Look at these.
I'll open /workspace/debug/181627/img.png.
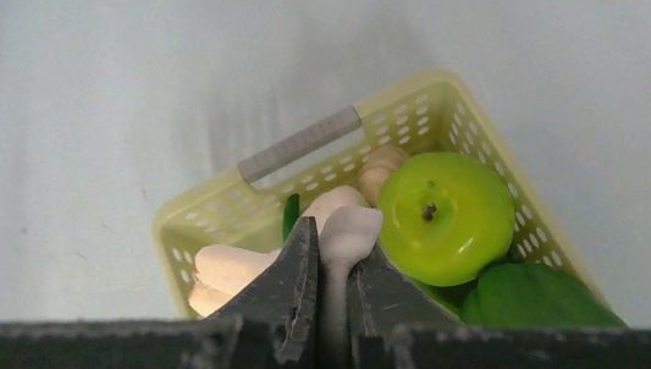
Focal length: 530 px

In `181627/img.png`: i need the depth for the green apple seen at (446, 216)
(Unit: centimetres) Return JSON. {"estimate_cm": 28.0}
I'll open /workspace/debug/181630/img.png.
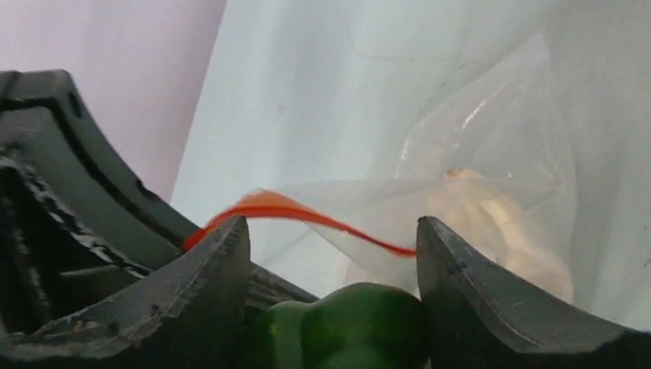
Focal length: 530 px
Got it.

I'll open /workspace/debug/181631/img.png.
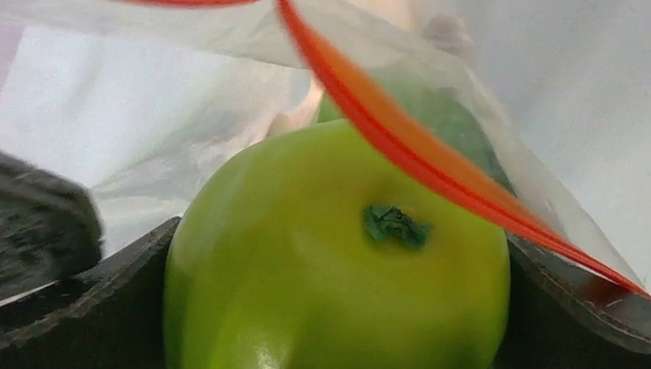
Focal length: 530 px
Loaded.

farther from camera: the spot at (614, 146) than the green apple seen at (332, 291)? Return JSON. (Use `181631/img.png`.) {"estimate": true}
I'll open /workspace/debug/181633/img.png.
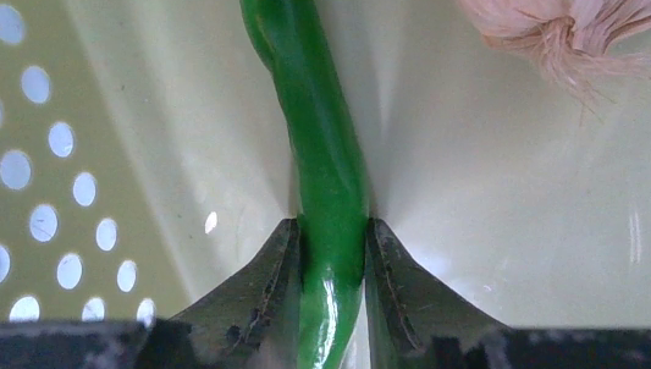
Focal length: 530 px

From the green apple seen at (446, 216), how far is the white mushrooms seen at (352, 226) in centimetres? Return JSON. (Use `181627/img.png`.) {"estimate_cm": 16.3}
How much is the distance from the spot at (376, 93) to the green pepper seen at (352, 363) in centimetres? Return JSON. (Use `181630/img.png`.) {"estimate_cm": 33.9}
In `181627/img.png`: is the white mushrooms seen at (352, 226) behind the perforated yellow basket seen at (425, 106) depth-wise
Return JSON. {"estimate": false}
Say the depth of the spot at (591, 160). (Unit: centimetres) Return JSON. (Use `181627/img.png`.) {"estimate_cm": 37.1}
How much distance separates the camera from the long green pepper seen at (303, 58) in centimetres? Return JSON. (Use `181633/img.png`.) {"estimate_cm": 10.7}
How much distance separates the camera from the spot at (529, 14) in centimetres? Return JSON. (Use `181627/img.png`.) {"estimate_cm": 41.5}
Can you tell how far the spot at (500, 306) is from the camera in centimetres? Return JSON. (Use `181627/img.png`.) {"estimate_cm": 25.7}
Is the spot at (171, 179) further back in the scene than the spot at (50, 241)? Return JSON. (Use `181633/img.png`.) {"estimate": true}
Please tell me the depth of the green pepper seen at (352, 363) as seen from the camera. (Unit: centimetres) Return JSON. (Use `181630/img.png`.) {"estimate_cm": 11.0}
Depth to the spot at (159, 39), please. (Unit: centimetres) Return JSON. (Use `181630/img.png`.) {"estimate_cm": 64.3}
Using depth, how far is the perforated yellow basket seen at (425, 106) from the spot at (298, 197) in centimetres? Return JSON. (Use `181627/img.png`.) {"estimate_cm": 10.7}
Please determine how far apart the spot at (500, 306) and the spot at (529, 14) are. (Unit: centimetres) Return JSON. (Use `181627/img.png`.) {"estimate_cm": 26.5}
